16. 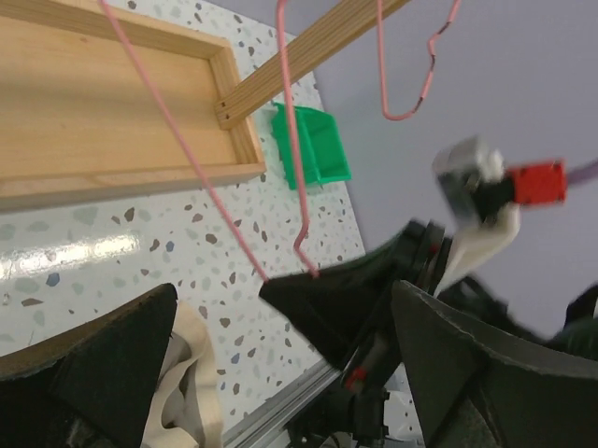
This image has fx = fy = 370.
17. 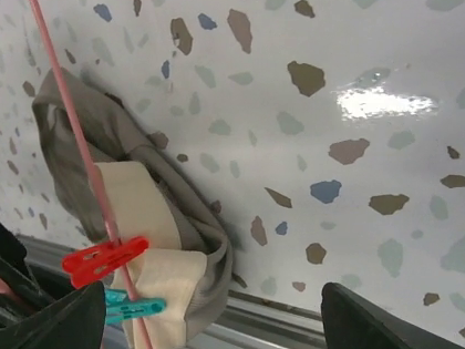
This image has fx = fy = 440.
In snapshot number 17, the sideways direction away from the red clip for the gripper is right.
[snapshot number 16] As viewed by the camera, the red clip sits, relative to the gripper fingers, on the right.
